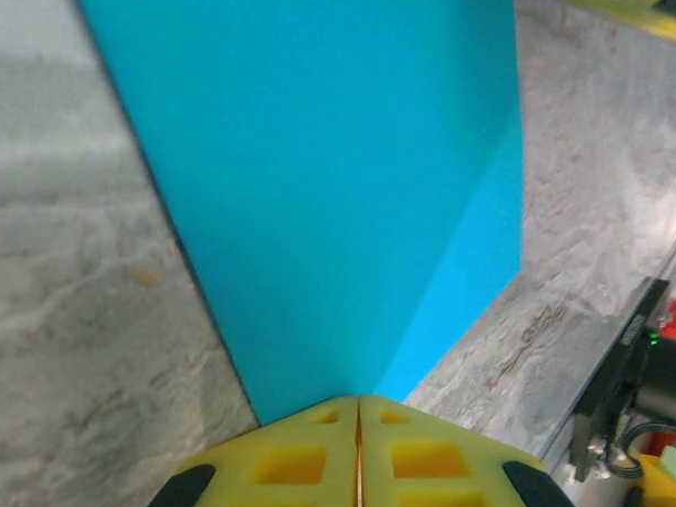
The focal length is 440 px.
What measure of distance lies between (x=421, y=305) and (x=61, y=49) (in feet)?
0.28

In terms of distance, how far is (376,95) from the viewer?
78mm

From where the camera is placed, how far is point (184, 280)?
0.201 ft

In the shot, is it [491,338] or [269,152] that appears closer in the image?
[269,152]

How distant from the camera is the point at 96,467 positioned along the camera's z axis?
5.8 centimetres

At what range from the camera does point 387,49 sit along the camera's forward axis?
0.255 ft

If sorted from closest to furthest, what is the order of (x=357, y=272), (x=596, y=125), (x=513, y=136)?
(x=357, y=272)
(x=513, y=136)
(x=596, y=125)

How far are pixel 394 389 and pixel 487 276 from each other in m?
0.05

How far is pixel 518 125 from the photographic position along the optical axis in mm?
121

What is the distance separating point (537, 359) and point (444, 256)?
0.348 ft

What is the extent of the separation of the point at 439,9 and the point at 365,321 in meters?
0.06

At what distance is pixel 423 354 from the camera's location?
0.11 metres

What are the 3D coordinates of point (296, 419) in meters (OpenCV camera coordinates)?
(-0.007, 0.030, 0.078)

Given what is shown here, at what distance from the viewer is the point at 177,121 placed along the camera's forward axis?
0.06m

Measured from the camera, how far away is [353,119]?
0.248 ft

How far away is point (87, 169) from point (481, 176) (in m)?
0.09

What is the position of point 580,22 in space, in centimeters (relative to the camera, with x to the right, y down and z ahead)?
(7.8, -7.4, 13.6)

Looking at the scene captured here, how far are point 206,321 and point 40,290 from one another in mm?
22

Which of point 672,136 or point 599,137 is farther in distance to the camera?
point 672,136

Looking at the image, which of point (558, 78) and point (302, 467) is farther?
point (558, 78)

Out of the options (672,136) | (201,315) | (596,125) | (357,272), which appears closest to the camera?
(201,315)

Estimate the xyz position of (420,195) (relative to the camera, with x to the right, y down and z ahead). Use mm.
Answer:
(18, -13, 94)

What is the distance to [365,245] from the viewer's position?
0.09 meters
